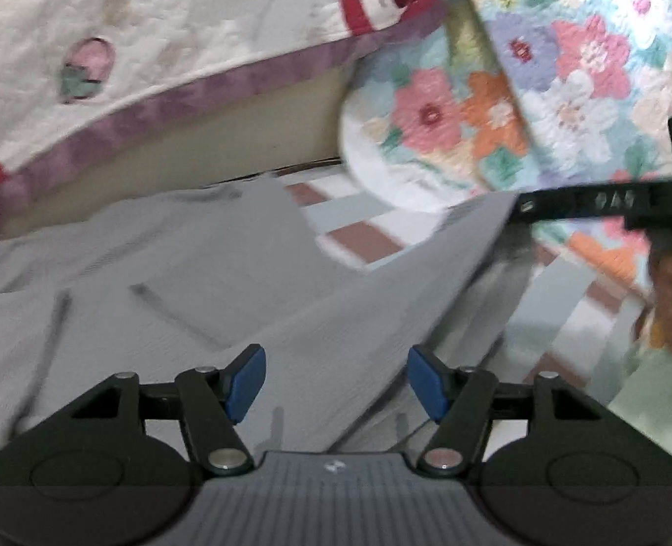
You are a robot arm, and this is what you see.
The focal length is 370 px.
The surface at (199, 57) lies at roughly three hundred forty-six millimetres from the camera.
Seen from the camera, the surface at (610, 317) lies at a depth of three hundred sixty-six millimetres.
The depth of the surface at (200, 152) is four hundred thirty-one millimetres.
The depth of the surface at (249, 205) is four hundred fifty-seven millimetres.
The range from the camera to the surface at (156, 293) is three hundred fifteen millimetres.
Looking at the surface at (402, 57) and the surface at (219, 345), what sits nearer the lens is the surface at (219, 345).
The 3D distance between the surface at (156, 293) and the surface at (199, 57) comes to two hundred sixty-five millimetres.
